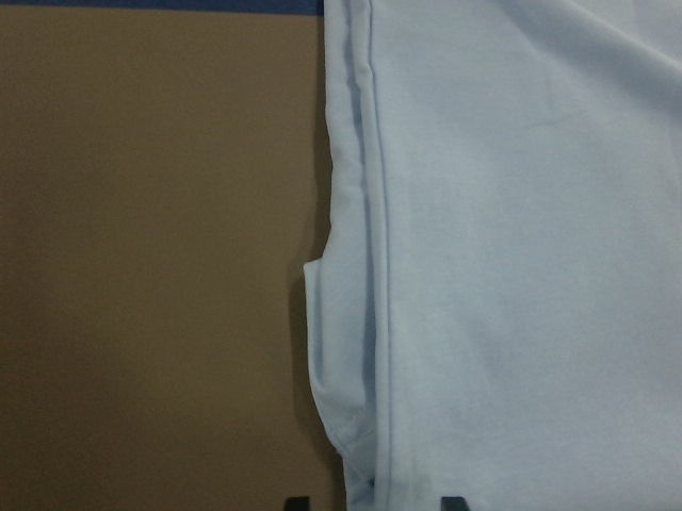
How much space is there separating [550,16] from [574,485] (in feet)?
0.66

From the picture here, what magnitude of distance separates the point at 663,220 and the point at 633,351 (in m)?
0.06

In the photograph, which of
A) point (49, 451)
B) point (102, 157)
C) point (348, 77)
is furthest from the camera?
point (348, 77)

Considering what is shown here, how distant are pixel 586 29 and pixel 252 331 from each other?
0.660 ft

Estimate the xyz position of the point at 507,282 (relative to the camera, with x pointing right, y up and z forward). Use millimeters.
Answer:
(66, -10, 196)

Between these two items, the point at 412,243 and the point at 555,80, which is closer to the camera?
the point at 412,243

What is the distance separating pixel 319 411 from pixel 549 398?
0.285 feet

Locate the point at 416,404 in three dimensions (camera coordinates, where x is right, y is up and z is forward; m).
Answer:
(0.027, -0.052, 0.177)

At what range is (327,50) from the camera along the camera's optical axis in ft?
0.70

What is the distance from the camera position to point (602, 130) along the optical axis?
221mm

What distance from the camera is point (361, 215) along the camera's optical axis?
193 millimetres

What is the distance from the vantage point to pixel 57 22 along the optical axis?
201mm

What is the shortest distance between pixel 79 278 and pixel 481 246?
0.15 metres

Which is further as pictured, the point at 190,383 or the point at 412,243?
the point at 412,243

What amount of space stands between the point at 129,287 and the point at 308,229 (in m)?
0.07

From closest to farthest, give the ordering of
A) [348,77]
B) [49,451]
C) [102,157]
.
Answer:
1. [49,451]
2. [102,157]
3. [348,77]

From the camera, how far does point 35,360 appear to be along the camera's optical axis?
0.17m

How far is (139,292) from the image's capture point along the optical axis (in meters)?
0.18

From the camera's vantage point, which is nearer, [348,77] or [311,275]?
[311,275]

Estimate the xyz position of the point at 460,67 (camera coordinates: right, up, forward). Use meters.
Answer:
(0.053, 0.084, 0.219)

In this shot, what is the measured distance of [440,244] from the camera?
195 mm

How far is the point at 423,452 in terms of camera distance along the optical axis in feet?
0.57

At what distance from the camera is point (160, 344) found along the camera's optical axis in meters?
0.17
